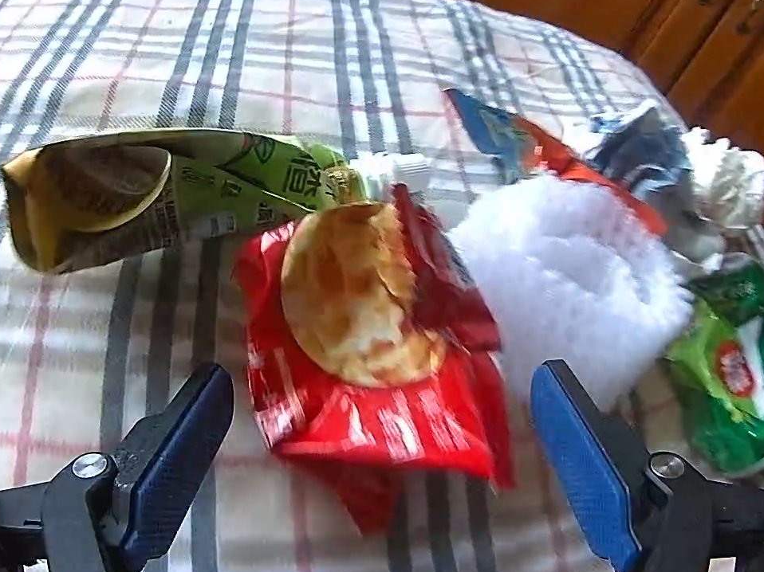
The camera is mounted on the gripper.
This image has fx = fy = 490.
Can I get the width of the red snack packet at (372, 371)? A rough figure will do. Answer in a sentence.
The width across the red snack packet at (372, 371) works out to 6 cm.
Out of the red snack packet at (372, 371) and the green snack bag at (744, 385), which one is the farther away? Answer in a sentence.
Of the pair the red snack packet at (372, 371) and the green snack bag at (744, 385), the one farther out is the green snack bag.
